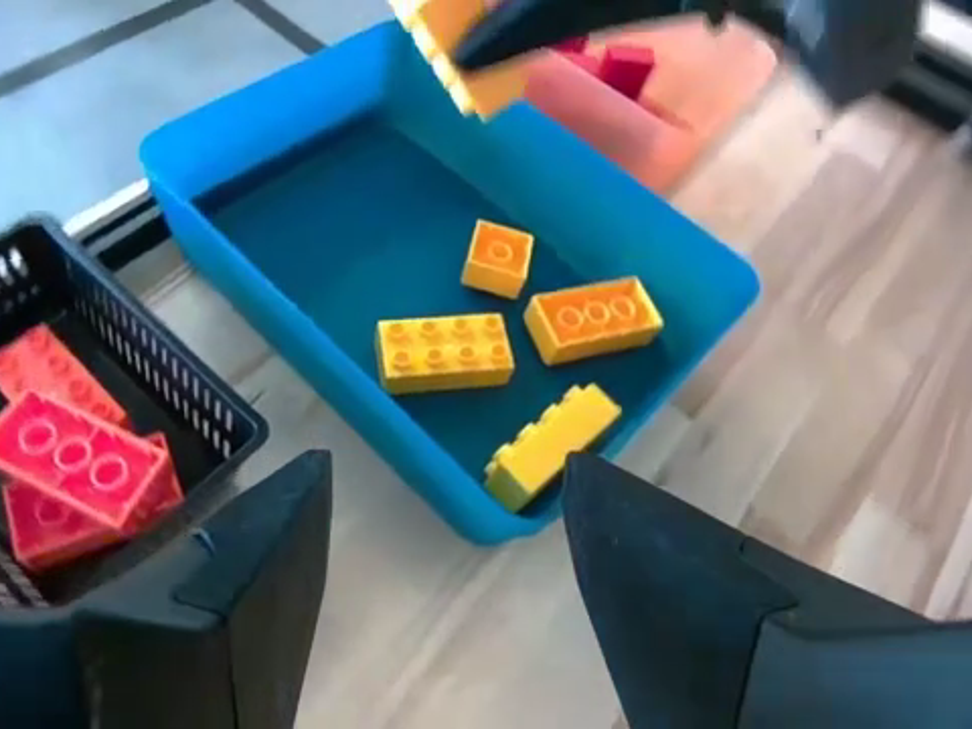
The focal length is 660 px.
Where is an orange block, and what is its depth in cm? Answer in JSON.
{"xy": [590, 320], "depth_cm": 33.7}
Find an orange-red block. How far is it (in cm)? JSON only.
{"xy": [33, 365], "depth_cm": 29.1}
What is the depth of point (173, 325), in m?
0.336
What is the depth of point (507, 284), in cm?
35.1
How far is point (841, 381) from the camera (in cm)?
36.6
